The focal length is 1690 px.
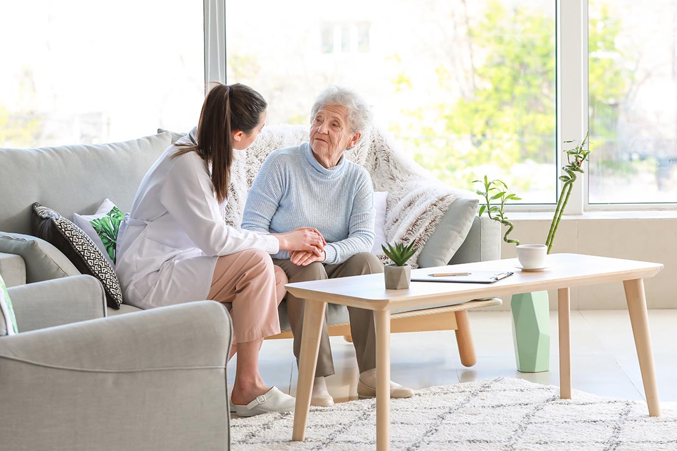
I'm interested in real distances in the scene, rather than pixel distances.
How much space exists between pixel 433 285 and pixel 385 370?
40 cm

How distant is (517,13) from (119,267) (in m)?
4.20

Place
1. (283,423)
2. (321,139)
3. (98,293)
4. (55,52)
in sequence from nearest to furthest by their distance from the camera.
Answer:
(98,293)
(283,423)
(321,139)
(55,52)

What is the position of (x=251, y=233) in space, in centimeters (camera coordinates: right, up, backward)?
(-28, -2, -537)

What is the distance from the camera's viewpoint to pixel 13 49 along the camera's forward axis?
8.52 metres

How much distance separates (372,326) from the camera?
219 inches

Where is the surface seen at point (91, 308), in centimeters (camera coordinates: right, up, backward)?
(-59, -20, -405)

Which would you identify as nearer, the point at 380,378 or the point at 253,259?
the point at 380,378

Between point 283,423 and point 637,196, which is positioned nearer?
point 283,423

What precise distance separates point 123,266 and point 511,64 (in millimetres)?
4183

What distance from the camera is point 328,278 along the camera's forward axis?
592 centimetres

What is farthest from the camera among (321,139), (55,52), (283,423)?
(55,52)

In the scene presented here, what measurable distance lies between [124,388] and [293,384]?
2.96m

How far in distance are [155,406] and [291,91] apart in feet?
19.4

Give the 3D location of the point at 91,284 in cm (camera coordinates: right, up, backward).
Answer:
(-60, -14, -409)

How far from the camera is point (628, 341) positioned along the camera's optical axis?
23.1 ft

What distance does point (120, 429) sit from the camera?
3.01 metres

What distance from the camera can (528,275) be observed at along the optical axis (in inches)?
185

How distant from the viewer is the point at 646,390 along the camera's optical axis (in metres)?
4.96

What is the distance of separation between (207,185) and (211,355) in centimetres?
197

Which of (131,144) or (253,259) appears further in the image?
(131,144)

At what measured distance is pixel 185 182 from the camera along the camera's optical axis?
5.12m

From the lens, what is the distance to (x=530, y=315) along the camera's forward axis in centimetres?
611
